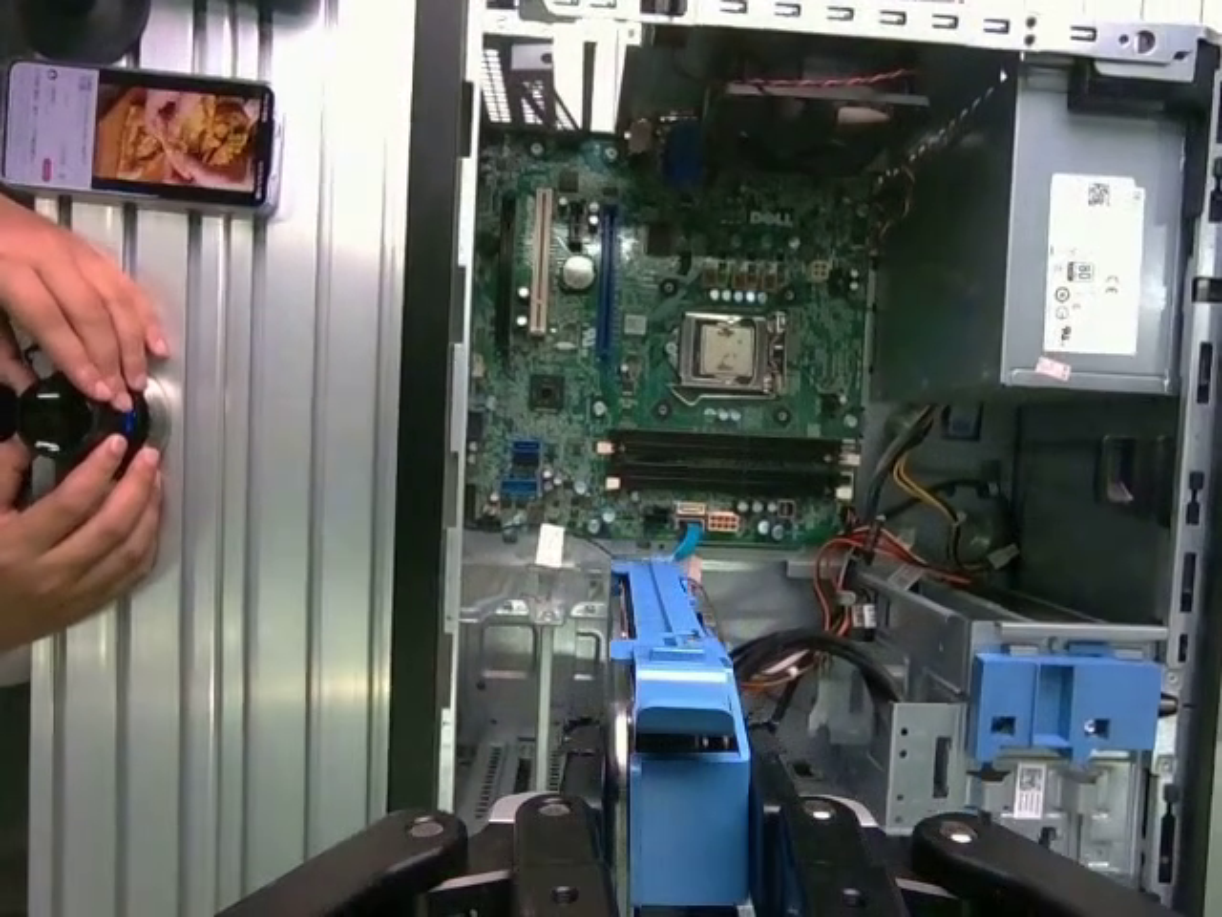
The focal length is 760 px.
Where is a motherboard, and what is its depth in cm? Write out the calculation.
Position in the image: (669, 310)
Endpoints: (660, 542), (678, 124)
Size in the image = sqrt((678 - 660)^2 + (542 - 124)^2) = 418 px
True size ≈ 24.8 cm
Distance from the camera = focal length * true size / size in the image = 760 * 24.8 / 418 = 45.1 cm
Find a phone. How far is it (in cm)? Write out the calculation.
Position in the image: (90, 132)
Endpoints: (135, 200), (148, 71)
Size in the image = sqrt((148 - 135)^2 + (200 - 71)^2) = 130 px
True size ≈ 7.8 cm
Distance from the camera = focal length * true size / size in the image = 760 * 7.8 / 130 = 45.6 cm
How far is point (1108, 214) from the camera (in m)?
0.331
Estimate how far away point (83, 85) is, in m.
0.452
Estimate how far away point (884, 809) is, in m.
0.337
